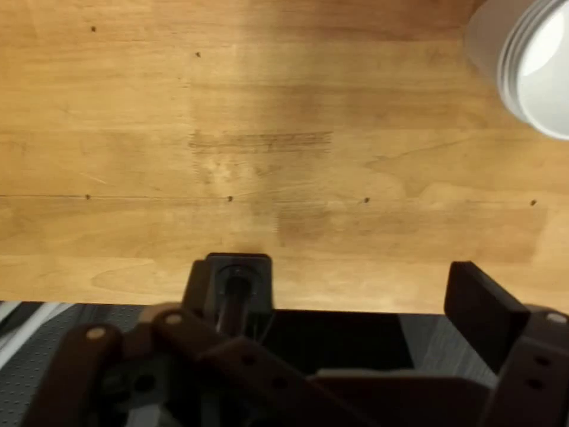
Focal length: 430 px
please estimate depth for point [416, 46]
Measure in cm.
~37.4 cm
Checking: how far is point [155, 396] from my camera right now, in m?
~0.112 m
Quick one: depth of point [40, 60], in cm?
~38.1 cm
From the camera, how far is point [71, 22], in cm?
~36.4 cm
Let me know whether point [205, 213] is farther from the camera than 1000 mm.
no
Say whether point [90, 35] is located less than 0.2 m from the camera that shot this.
no
